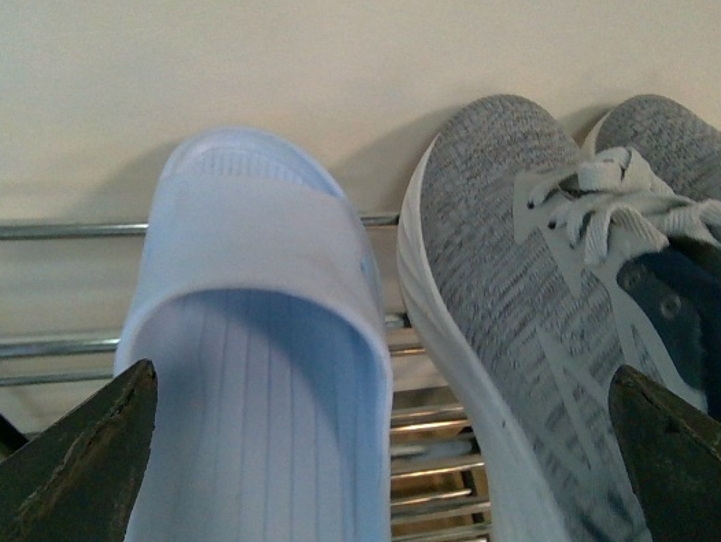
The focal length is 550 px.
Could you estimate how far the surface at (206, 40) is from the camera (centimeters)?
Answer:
21.4 centimeters.
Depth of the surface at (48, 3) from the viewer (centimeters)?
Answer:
18.9 centimeters.
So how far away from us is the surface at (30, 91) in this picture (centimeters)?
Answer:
21.5 centimeters.
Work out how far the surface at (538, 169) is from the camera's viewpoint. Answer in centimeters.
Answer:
21.4 centimeters.
